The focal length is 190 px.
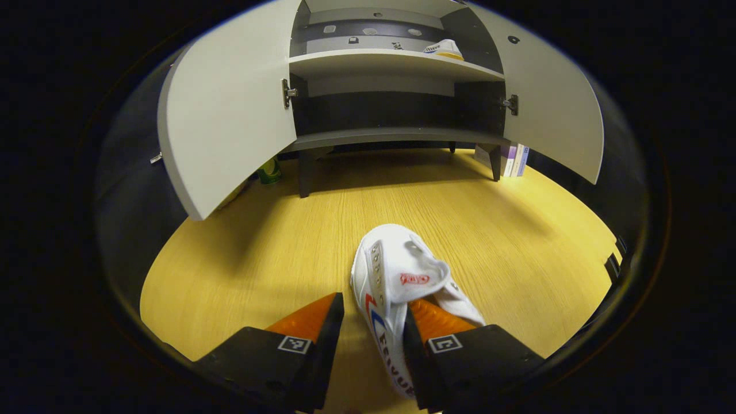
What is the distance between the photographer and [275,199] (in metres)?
0.382

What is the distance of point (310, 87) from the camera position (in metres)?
0.436

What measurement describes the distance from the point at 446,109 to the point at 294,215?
0.594m

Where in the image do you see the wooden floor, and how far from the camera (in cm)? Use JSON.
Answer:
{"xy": [259, 247], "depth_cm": 25.6}

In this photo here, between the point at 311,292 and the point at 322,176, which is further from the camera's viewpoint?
the point at 322,176

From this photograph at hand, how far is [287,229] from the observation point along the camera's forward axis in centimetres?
29.2

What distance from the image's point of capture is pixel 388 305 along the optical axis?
0.124 m

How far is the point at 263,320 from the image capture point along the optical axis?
0.152 m

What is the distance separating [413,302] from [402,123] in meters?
0.436

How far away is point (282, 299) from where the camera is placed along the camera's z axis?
181mm

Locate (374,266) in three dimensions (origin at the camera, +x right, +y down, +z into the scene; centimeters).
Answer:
(0.7, 6.5, 17.7)

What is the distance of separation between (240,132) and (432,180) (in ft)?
1.279

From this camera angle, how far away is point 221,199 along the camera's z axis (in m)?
0.116

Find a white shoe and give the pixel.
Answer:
[402,270]

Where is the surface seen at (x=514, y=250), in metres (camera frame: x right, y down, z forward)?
(0.226, 0.072, 0.209)

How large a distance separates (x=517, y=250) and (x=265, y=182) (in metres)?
0.580

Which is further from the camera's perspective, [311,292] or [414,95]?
[414,95]

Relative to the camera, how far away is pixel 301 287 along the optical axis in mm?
197

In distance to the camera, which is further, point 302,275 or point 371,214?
point 371,214
